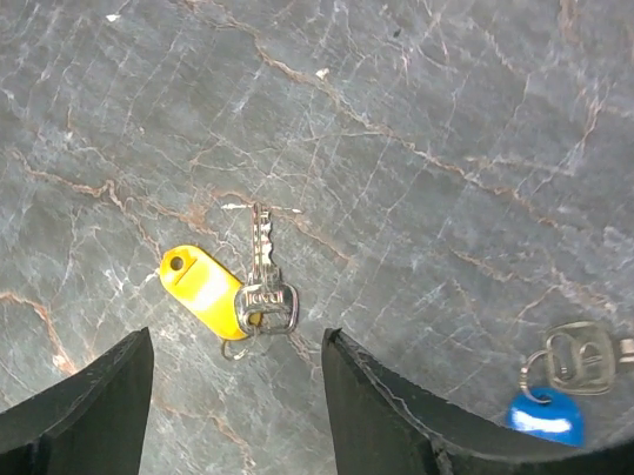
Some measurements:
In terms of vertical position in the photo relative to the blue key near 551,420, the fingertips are further up.
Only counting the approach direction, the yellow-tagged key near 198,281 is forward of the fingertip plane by 5 cm.
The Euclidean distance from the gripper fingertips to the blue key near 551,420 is 11 cm.
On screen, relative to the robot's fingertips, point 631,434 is lower.
